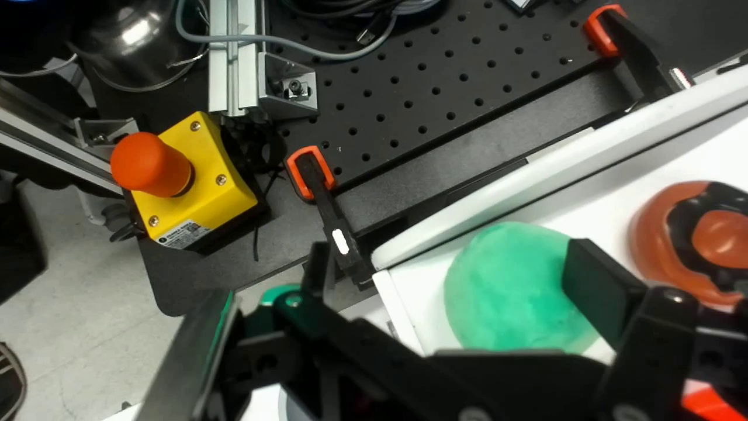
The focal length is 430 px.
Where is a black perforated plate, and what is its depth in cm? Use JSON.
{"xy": [456, 71], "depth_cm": 35.6}
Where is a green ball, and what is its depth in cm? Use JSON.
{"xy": [512, 311], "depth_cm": 16.6}
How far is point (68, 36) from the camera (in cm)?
35.5
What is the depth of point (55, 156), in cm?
33.7
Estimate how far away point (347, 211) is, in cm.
35.2
